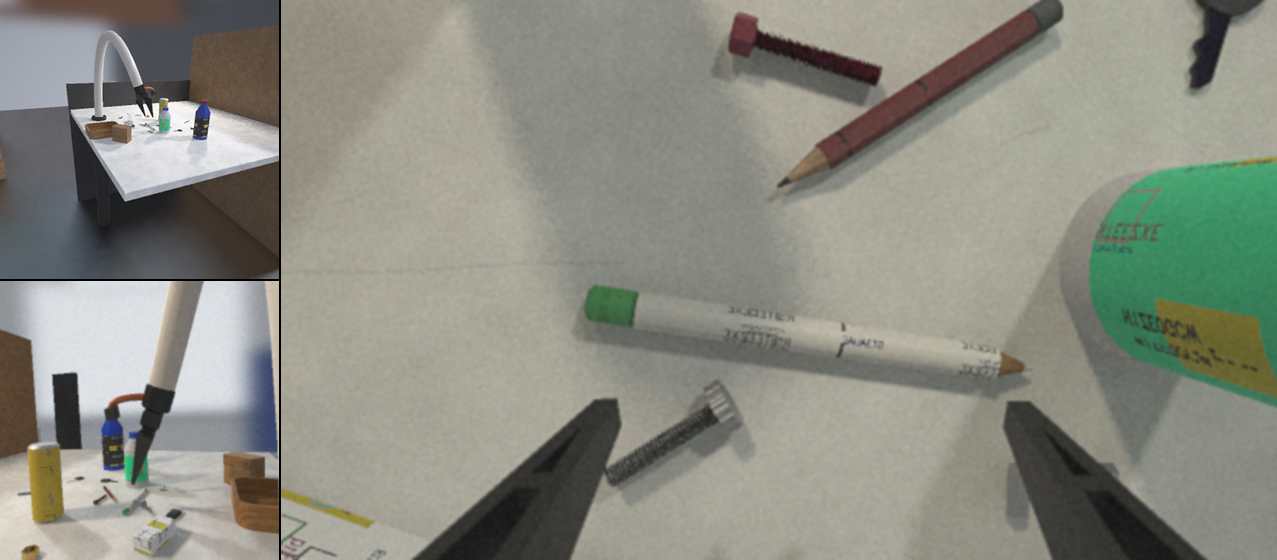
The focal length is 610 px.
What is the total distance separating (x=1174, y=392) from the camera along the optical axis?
0.186m

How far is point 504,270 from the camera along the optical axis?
0.534ft

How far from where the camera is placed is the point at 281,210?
0.156 metres

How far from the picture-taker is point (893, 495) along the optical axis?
0.180 metres

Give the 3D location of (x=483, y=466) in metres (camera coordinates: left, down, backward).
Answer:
(0.078, 0.050, -0.167)

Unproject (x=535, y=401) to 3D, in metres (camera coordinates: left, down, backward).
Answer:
(0.065, 0.033, -0.167)

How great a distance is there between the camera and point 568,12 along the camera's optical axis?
15.8 centimetres

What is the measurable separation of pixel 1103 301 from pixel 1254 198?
47mm

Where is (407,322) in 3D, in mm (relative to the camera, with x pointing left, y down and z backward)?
(95, 11, -162)

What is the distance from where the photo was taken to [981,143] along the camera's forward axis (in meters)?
0.172

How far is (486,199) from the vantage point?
0.161 m

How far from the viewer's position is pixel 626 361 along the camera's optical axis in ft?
0.552

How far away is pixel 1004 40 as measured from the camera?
0.161m
